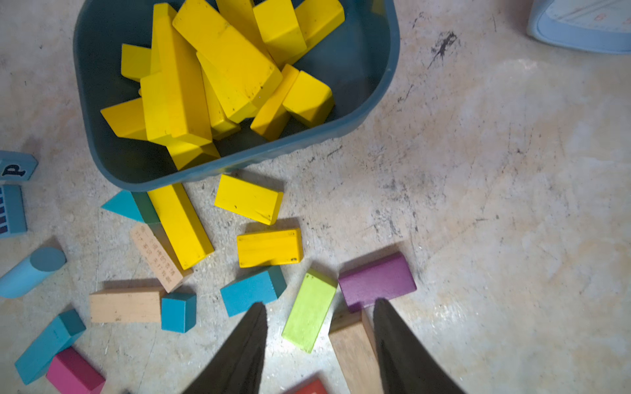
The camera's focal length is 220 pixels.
Does the direction the gripper faces take it within 50 millimetres of the teal bin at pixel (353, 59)? Return a boolean. false
Does the direction the gripper faces take it within 30 millimetres of the short yellow wooden block at pixel (268, 248)? Return a boolean. false
Along the approach direction, how far must the gripper still advance to reach the short yellow wooden block at pixel (268, 248)? 97 millimetres
